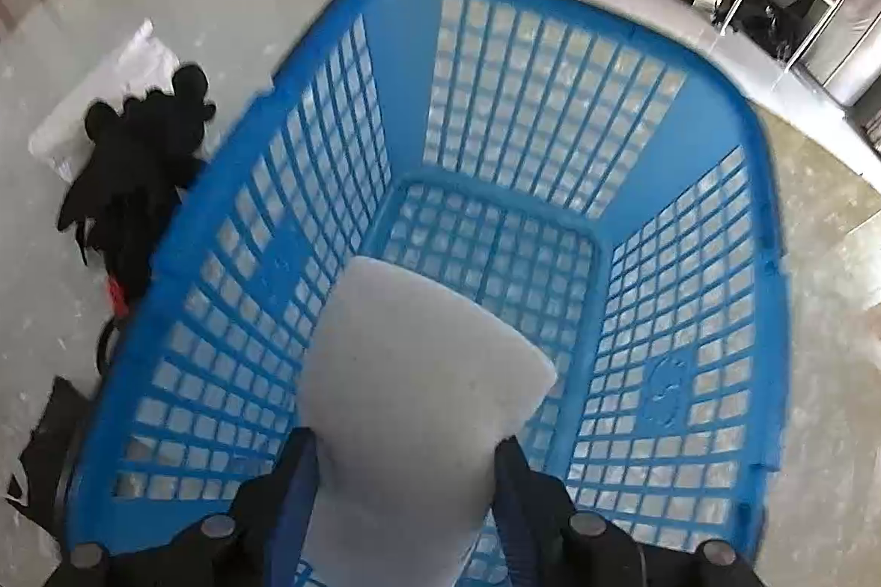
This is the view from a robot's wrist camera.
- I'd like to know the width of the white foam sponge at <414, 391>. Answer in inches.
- 2.1 inches
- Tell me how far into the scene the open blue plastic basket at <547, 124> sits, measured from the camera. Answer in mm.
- 204 millimeters
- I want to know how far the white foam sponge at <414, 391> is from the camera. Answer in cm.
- 10.5 centimeters
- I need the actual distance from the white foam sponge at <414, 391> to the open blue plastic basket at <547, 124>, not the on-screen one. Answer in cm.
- 16.4 centimeters
